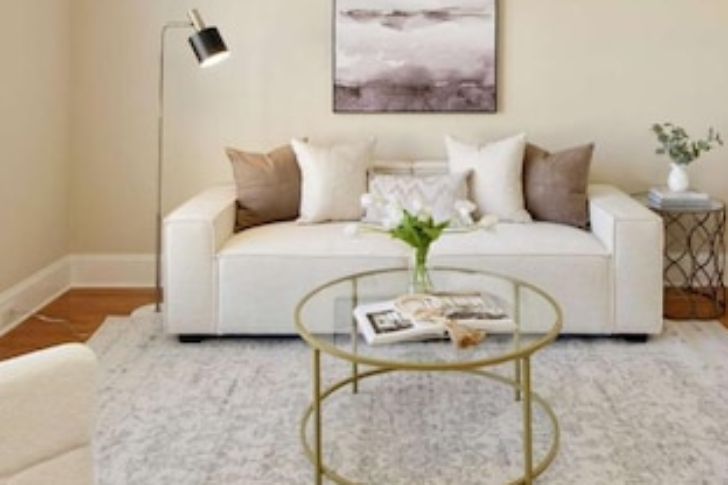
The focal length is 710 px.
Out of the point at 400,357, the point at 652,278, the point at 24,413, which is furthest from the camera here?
the point at 652,278

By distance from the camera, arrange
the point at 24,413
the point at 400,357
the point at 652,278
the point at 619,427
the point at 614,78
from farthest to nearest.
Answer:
the point at 614,78
the point at 652,278
the point at 619,427
the point at 400,357
the point at 24,413

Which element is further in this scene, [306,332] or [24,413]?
[306,332]

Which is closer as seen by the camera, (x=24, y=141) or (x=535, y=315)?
(x=535, y=315)

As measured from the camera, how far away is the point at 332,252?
3.41 metres

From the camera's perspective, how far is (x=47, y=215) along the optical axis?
4159 millimetres

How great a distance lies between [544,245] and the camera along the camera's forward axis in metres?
3.38

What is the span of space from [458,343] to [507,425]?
544 mm

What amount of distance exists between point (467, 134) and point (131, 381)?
223 centimetres

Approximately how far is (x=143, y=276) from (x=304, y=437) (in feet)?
7.37

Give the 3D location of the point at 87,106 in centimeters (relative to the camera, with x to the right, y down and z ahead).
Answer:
(-163, -83, 429)

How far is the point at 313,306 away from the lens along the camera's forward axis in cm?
328

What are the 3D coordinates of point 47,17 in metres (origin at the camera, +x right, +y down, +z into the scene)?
(-1.74, -1.26, 3.95)

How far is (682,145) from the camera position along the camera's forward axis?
3773mm

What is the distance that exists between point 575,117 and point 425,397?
6.81 ft

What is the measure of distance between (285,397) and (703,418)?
5.24ft

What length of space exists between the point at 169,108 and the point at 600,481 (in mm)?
3161

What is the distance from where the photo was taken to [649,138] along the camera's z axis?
408 centimetres

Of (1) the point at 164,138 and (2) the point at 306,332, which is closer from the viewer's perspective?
(2) the point at 306,332

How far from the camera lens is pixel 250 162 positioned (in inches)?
152

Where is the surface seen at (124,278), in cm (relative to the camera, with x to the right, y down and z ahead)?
(-142, 19, 446)

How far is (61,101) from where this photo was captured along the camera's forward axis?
13.8 feet

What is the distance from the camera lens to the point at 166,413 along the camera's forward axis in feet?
9.35
